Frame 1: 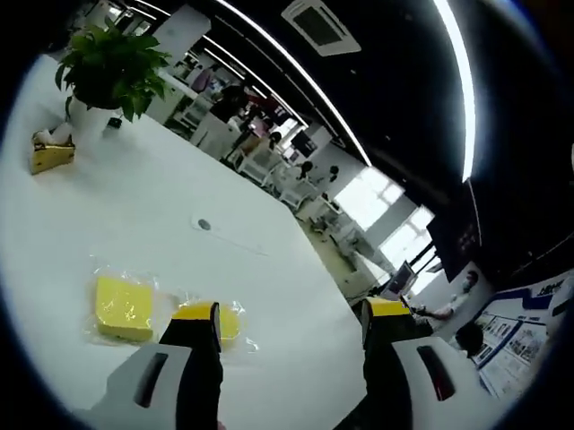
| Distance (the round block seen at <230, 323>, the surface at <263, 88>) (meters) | 6.40 |
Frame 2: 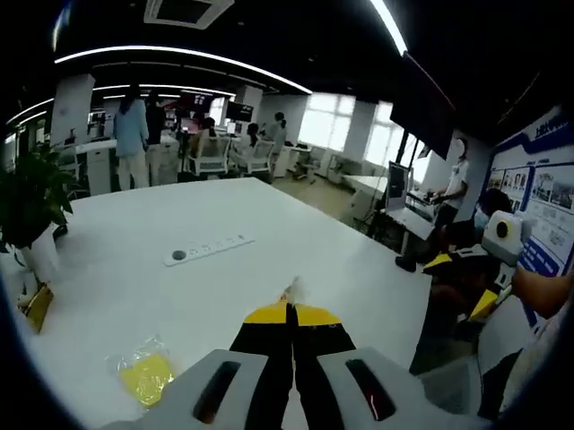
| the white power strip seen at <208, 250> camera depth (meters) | 0.50 |
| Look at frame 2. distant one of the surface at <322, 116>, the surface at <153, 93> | surface at <322, 116> |
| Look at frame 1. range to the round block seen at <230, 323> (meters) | 0.27 |
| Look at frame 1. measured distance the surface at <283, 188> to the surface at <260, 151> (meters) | 0.77 |
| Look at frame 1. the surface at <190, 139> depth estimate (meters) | 2.38 |
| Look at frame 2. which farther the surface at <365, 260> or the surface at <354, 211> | surface at <354, 211> |
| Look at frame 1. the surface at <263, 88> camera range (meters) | 5.03 |
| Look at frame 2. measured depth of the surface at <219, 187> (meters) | 0.96 |
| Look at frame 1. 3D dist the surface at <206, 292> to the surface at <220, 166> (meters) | 0.77 |
